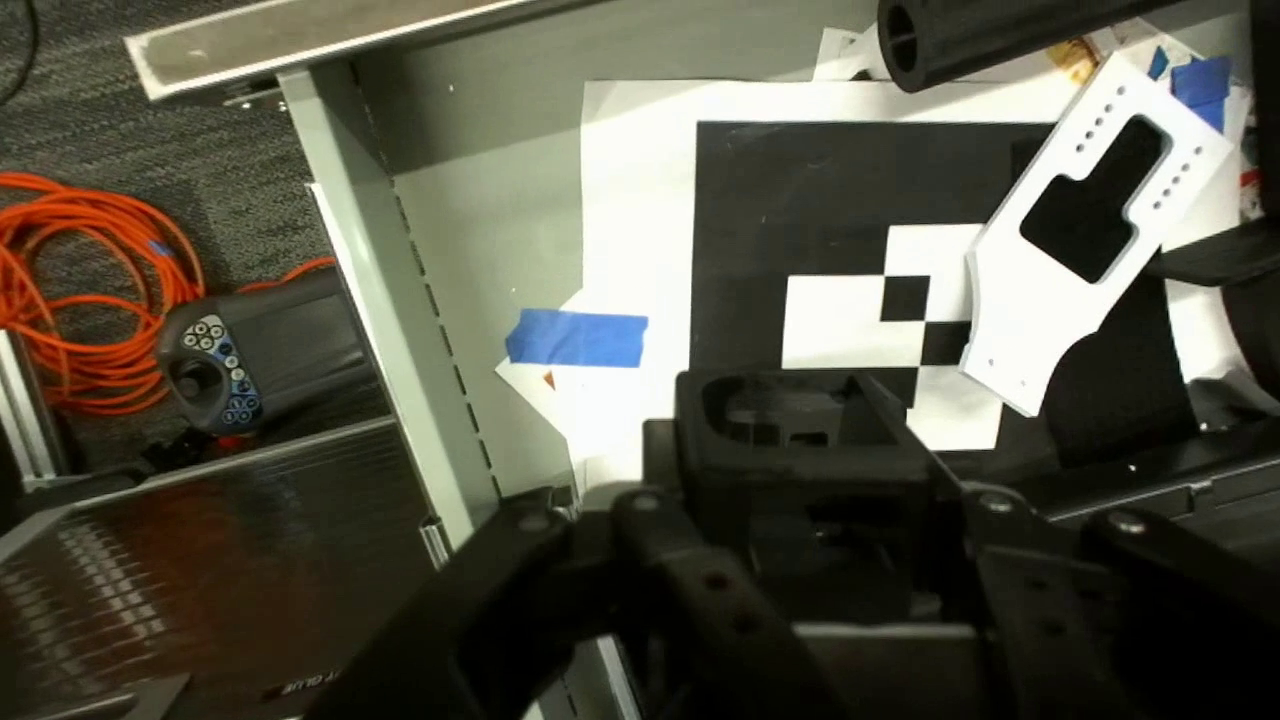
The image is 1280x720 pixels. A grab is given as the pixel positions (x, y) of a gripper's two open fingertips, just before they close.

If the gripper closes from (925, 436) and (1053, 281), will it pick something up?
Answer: No

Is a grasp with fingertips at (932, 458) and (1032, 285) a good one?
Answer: No

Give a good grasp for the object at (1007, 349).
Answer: [[922, 322], [1073, 381]]

